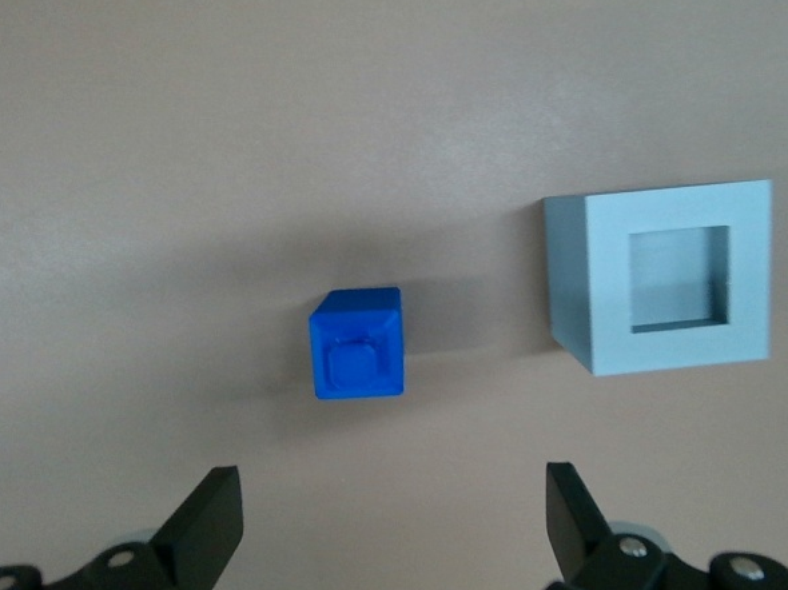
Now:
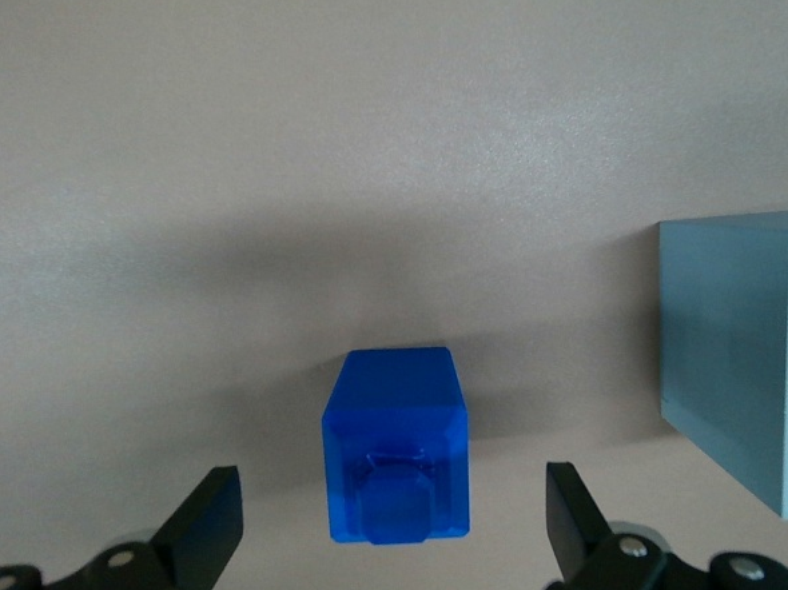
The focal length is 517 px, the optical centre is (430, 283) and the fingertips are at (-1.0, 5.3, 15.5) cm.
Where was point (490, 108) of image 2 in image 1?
[424, 121]
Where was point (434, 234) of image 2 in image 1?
[387, 208]
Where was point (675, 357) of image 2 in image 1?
[554, 290]
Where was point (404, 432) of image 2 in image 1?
[360, 325]
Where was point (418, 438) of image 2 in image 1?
[368, 328]
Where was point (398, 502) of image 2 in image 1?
[354, 362]
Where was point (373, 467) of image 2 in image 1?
[339, 344]
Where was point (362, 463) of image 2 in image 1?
[333, 342]
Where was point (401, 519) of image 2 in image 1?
[356, 373]
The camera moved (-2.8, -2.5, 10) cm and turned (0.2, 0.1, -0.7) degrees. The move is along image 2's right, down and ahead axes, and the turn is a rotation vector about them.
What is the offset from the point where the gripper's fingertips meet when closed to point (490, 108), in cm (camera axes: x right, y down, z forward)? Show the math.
Same point in image 1: (424, 121)
Lens distortion: small
Corrected for the turn = (424, 121) rotated by (-0.2, -0.1, 0.7) degrees = (425, 123)
Parallax in x = 425 - 490 = -65 px
Pixels from centre = 425 - 430 = -5 px
Depth = (focal length * move right - pixels from centre * move ahead) / parallax = (517 * (-2.8) - (-5) * 10) / (-65) = (-1447.6 - (-50)) / (-65) = -1397.6 / (-65) = 21.5 cm
Right of the camera = (x - centre x) * depth / focal length = (490 - 430) * 21.5 / 517 = 2.5 cm
Down from the camera = (y - centre y) * depth / focal length = (108 - 283) * 21.5 / 517 = -7.3 cm
From the fingertips = (right, down, depth) - fingertips = (2.5, -7.3, 21.5) - (-1.0, 5.3, 15.5) = (3.5, -12.6, 6.0) cm
Would closing now pinch that exact spot? no
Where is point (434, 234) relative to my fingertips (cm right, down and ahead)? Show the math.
Same point in image 1: (387, 208)
Lens distortion: small
Corrected for the turn = (387, 208) rotated by (-0.2, -0.1, 0.7) degrees = (387, 209)
Parallax in x = 387 - 434 = -47 px
Pixels from centre = 387 - 430 = -43 px
Depth = (focal length * move right - pixels from centre * move ahead) / parallax = (517 * (-2.8) - (-43) * 10) / (-47) = (-1447.6 - (-430)) / (-47) = -1017.6 / (-47) = 21.7 cm
Right of the camera = (x - centre x) * depth / focal length = (434 - 430) * 21.7 / 517 = 0.2 cm
Down from the camera = (y - centre y) * depth / focal length = (234 - 283) * 21.7 / 517 = -2.1 cm
From the fingertips = (right, down, depth) - fingertips = (0.2, -2.1, 21.7) - (-1.0, 5.3, 15.5) = (1.2, -7.4, 6.2) cm
Would closing now pinch that exact spot? no
